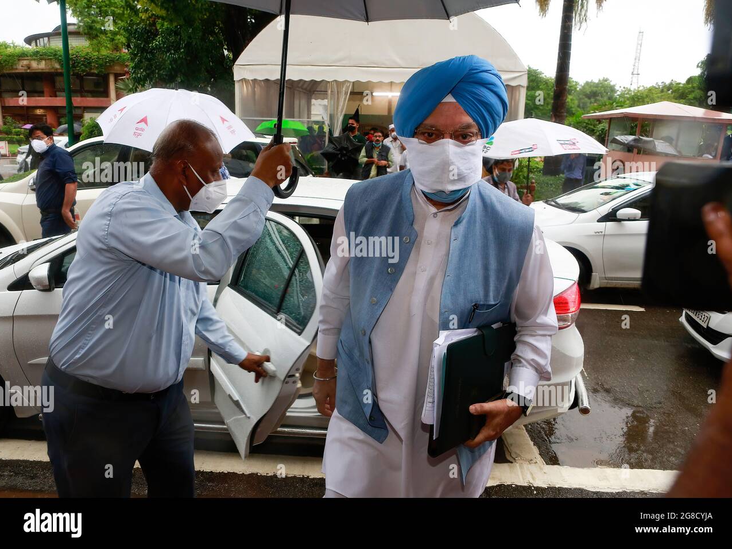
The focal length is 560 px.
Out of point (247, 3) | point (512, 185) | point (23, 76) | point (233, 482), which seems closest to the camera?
point (247, 3)

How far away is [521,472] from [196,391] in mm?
2067

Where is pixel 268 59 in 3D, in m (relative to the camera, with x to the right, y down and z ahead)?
(-1.70, -3.77, 9.76)

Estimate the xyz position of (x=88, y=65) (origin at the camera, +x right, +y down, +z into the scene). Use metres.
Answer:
(-18.69, -14.07, 37.51)

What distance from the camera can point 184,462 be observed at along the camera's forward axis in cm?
217

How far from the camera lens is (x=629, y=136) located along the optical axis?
50.7 ft

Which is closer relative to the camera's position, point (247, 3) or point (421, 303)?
point (421, 303)

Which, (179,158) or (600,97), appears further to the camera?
(600,97)

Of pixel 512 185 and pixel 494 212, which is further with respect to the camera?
pixel 512 185

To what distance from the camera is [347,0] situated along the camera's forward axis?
235 centimetres

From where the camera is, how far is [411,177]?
1.84 meters

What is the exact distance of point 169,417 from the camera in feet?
6.88

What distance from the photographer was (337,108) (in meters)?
11.3

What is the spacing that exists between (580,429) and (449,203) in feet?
9.91

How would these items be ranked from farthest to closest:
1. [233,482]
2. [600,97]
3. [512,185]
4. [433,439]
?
[600,97], [512,185], [233,482], [433,439]

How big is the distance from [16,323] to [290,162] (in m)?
2.26

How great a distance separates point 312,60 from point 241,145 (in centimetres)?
240

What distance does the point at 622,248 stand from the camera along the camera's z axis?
6828mm

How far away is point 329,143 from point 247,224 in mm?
8215

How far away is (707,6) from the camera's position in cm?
125

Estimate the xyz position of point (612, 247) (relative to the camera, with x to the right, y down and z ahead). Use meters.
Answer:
(3.04, -0.34, 6.84)

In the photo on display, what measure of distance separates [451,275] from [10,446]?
3.36 metres

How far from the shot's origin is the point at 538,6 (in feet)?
52.8
